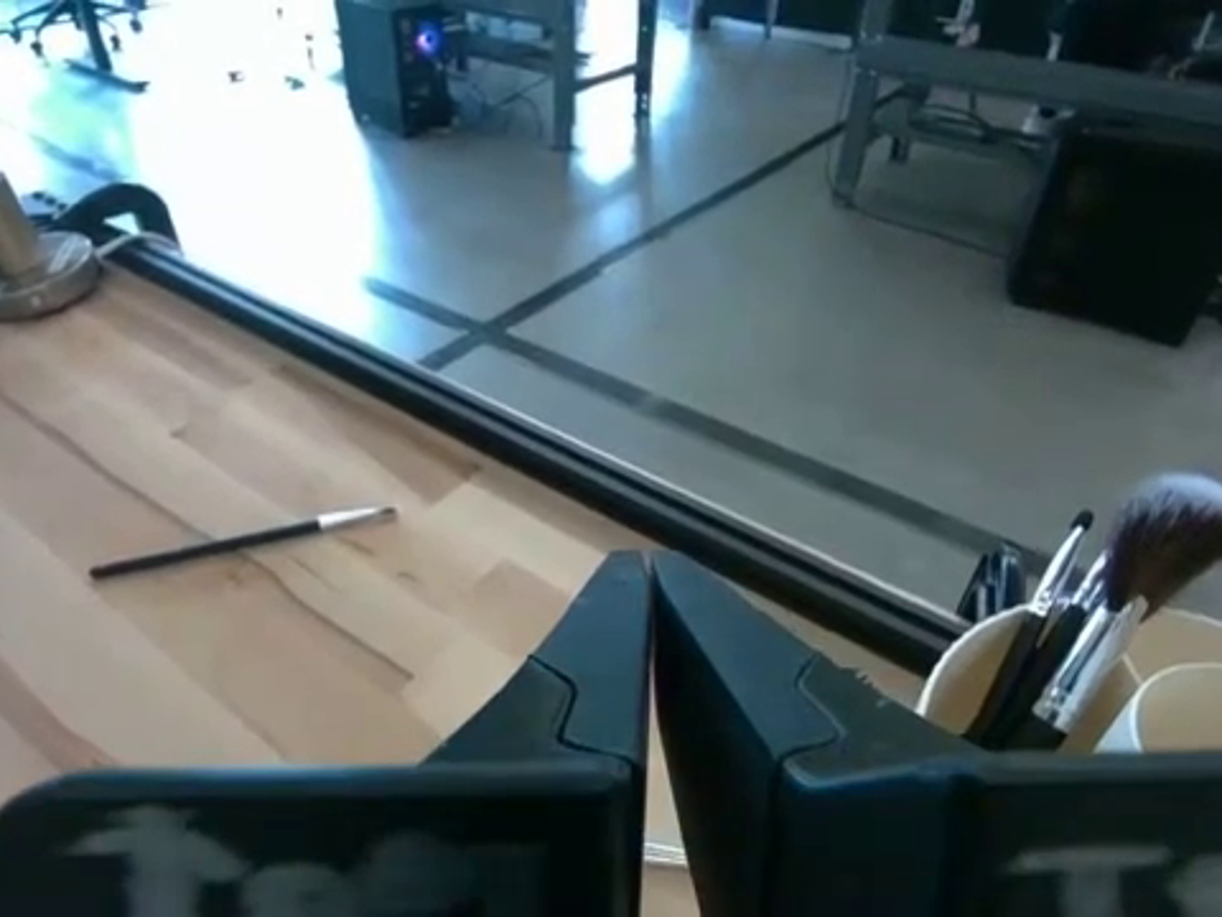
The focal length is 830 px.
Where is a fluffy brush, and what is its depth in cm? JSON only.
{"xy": [1190, 523], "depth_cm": 21.6}
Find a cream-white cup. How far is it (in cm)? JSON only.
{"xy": [1207, 709], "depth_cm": 20.6}
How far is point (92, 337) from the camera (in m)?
0.546
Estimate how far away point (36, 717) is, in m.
0.321
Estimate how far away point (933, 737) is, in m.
0.061
